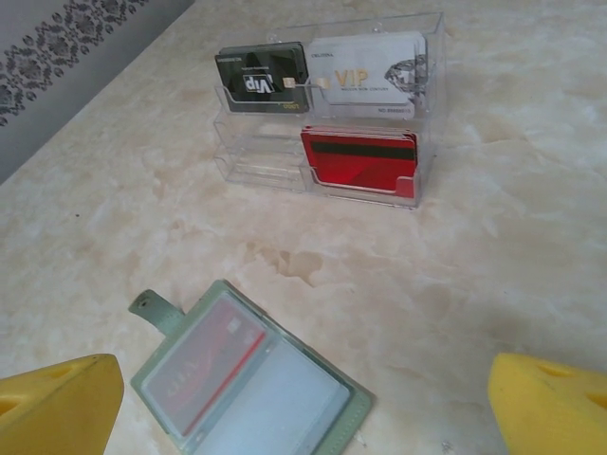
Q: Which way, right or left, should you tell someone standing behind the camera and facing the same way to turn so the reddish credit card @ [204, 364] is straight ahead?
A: left
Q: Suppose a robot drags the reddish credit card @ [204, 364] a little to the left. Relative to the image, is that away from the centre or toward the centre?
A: away from the centre
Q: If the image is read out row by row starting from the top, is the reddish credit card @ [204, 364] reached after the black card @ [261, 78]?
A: yes
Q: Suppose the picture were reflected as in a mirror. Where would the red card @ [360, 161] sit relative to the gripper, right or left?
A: left
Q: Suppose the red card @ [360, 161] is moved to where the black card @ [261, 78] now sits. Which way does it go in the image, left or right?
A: left
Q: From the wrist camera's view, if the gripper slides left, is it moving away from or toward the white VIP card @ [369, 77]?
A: away from
